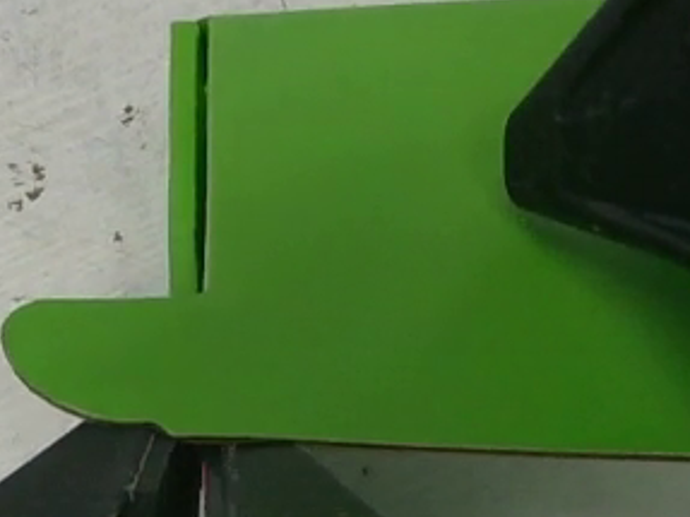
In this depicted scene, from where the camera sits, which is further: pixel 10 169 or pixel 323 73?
pixel 10 169

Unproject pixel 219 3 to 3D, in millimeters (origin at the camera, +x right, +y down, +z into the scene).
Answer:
(-28, -57, 210)

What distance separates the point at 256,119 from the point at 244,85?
0.033ft

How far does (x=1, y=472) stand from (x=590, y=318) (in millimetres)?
109

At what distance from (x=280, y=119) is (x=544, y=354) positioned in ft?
0.198

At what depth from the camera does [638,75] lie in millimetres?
104

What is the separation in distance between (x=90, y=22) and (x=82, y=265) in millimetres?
59

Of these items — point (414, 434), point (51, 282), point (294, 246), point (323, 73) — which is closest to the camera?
point (414, 434)

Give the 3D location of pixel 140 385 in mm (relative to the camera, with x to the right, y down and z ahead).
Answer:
(-23, 14, 105)

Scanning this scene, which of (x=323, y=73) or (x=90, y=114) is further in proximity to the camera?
(x=90, y=114)

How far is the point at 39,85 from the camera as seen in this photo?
200 millimetres

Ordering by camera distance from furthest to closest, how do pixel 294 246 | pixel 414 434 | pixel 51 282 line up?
pixel 51 282 → pixel 294 246 → pixel 414 434

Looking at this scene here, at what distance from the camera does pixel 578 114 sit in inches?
4.48

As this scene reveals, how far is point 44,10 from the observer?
8.18 inches

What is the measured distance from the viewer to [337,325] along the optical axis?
115mm

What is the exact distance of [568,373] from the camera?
112 mm

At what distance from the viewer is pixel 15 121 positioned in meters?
0.196

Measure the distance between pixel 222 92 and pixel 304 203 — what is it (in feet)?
0.107

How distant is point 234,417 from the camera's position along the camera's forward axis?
0.336 feet

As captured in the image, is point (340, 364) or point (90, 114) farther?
point (90, 114)

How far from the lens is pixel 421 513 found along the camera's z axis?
169 mm

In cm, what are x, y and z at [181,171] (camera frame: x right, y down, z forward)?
(-2.7, -1.4, 15.3)

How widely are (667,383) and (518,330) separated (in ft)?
0.057
